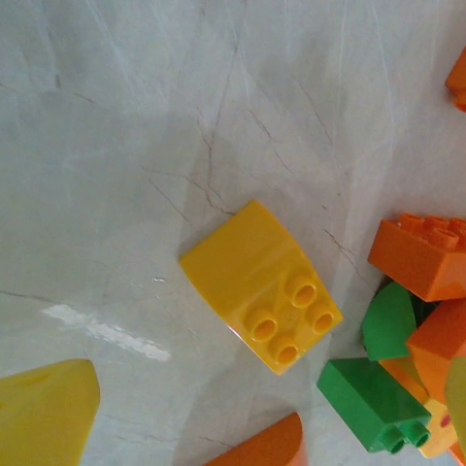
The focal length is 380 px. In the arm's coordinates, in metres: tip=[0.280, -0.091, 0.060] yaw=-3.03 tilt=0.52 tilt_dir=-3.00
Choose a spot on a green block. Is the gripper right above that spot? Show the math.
Green block: at (382, 415)
Spot straight below the gripper: (229, 323)
Gap right in the image: about 0.056 m
Gap up in the image: about -0.058 m
Image right, in the arm's axes = (cos(yaw), sin(yaw)) = (cos(-3.03), sin(-3.03)) = (-0.994, -0.111)
Image up, in the arm's axes = (-sin(yaw), cos(yaw)) = (0.111, -0.994)
Move = gap right * image right + gap up * image up = 0.056 * (-0.994, -0.111) + (-0.058) * (0.111, -0.994) = (-0.062, 0.051) m
Target = tip + move = (0.280, -0.091) + (-0.062, 0.051) = (0.218, -0.040) m
Distance to move = sqrt((-0.062)^2 + 0.051^2) = 0.080 m
Lined up (within 0.02 m)? 0.080 >= 0.02, so no
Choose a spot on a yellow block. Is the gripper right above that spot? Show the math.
Yellow block: at (250, 271)
Spot straight below the gripper: (229, 323)
Gap right in the image: about 0.009 m
Gap up in the image: about 0.013 m
Image right, in the arm's axes = (cos(yaw), sin(yaw)) = (cos(-3.03), sin(-3.03)) = (-0.994, -0.111)
Image up, in the arm's axes = (-sin(yaw), cos(yaw)) = (0.111, -0.994)
Move = gap right * image right + gap up * image up = 0.009 * (-0.994, -0.111) + 0.013 * (0.111, -0.994) = (-0.008, -0.014) m
Target = tip + move = (0.280, -0.091) + (-0.008, -0.014) = (0.272, -0.105) m
Distance to move = sqrt((-0.008)^2 + (-0.014)^2) = 0.016 m
Lined up (within 0.02 m)? 0.016 < 0.02, so yes
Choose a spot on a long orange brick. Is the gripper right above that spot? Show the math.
Long orange brick: at (432, 254)
Spot straight below the gripper: (229, 323)
Gap right in the image: about 0.072 m
Gap up in the image: about 0.008 m
Image right, in the arm's axes = (cos(yaw), sin(yaw)) = (cos(-3.03), sin(-3.03)) = (-0.994, -0.111)
Image up, in the arm's axes = (-sin(yaw), cos(yaw)) = (0.111, -0.994)
Move = gap right * image right + gap up * image up = 0.072 * (-0.994, -0.111) + 0.008 * (0.111, -0.994) = (-0.071, -0.016) m
Target = tip + move = (0.280, -0.091) + (-0.071, -0.016) = (0.209, -0.107) m
Distance to move = sqrt((-0.071)^2 + (-0.016)^2) = 0.073 m
Lined up (within 0.02 m)? 0.073 >= 0.02, so no
